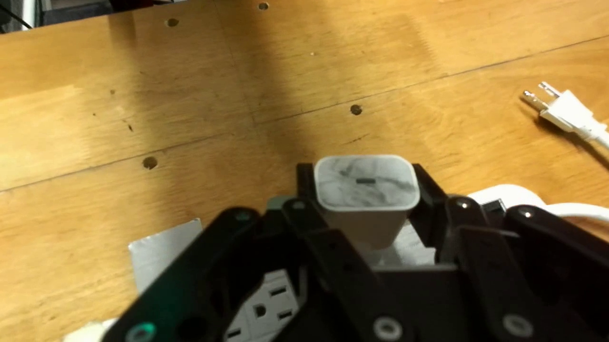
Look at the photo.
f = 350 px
Estimate the depth separation of point [57, 62] relative to point [480, 224]. I need it in m.
0.169

Need the camera-distance difference: point [181, 37] minus point [227, 213]. I need it in m.
0.191

Could you estimate how much farther point [285, 62] is from the camera than point [181, 192], in m?
0.054

Estimate the real-world distance between point [227, 213] and point [285, 62]. I need it in m.
0.211

what is distance of point [329, 14] to the camera
I need it in m.
0.325

Please give distance of point [57, 62] from point [181, 192]. I need it in m.
0.168

